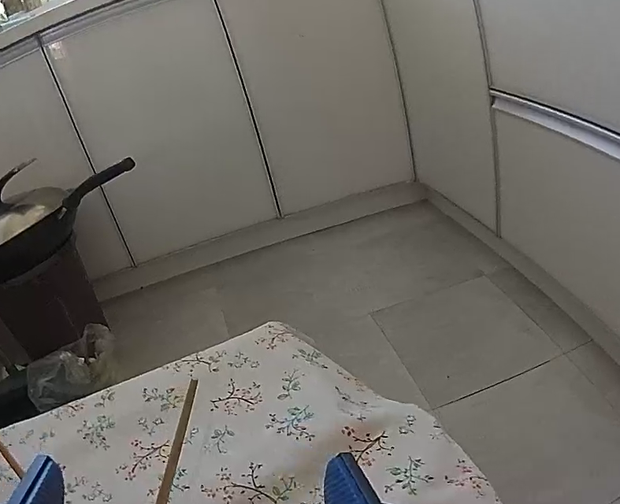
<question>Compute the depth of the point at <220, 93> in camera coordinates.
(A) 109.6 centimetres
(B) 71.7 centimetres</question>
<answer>A</answer>
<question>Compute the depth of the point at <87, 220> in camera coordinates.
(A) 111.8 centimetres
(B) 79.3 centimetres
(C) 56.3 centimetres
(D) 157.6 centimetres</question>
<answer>A</answer>
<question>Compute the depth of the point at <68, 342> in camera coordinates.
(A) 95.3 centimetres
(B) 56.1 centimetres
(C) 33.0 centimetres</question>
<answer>A</answer>
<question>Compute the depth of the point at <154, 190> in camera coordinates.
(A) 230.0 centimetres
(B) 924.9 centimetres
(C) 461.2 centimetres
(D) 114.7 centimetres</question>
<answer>D</answer>
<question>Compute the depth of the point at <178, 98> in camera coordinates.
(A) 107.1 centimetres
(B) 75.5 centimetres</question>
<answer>A</answer>
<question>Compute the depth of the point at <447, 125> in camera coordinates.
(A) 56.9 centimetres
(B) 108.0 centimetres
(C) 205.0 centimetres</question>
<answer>B</answer>
